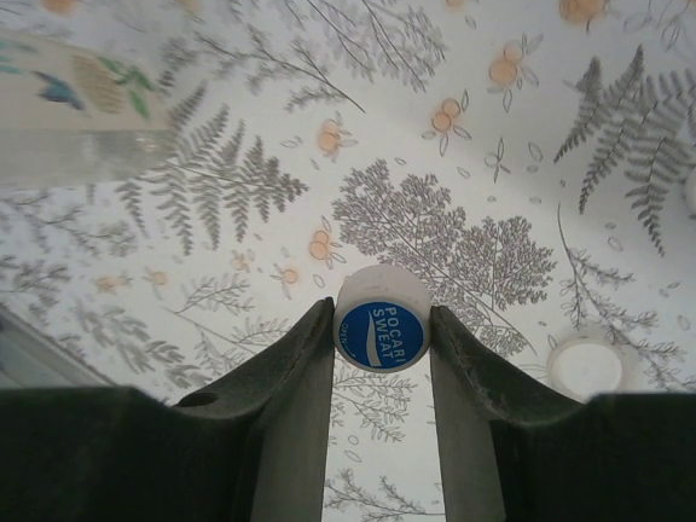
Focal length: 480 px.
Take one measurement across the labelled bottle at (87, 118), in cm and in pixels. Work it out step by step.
Actual size ≈ 6.7 cm
Opposite edges: (87, 50), (87, 184)
Size in the image = 184 - 50 = 134 px
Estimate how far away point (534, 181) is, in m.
0.235
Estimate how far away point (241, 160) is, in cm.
26.8
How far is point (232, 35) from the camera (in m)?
0.254
